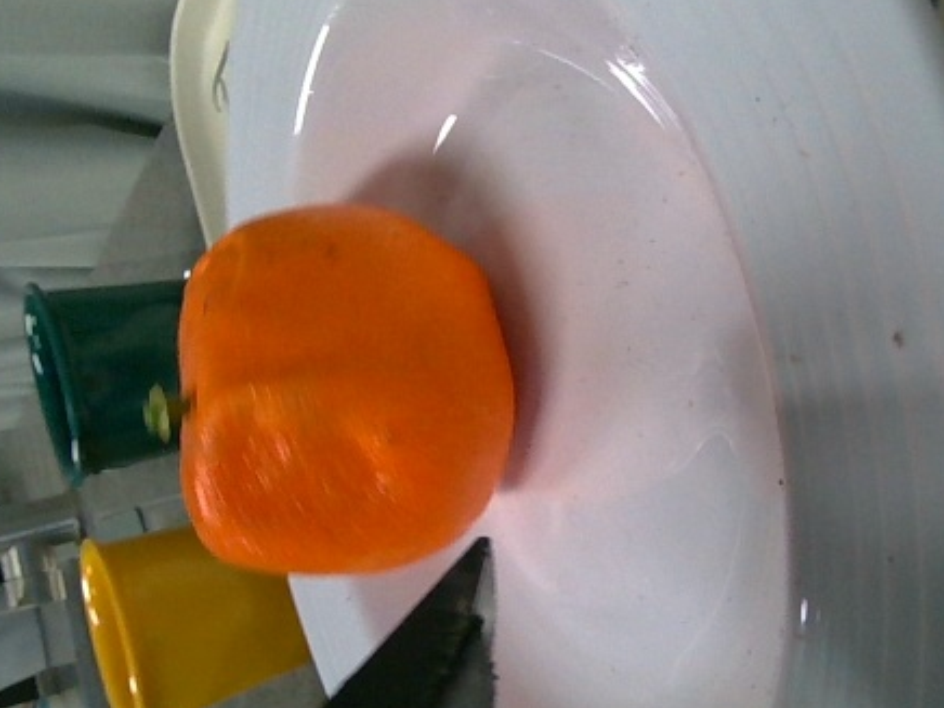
### Quick one: is the plate at pixel (x=826, y=551) leftward of the tool tip? Yes or no?
no

### In this wrist-cam shot, should you move up or down to point straight at the plate at pixel (x=826, y=551)?
up

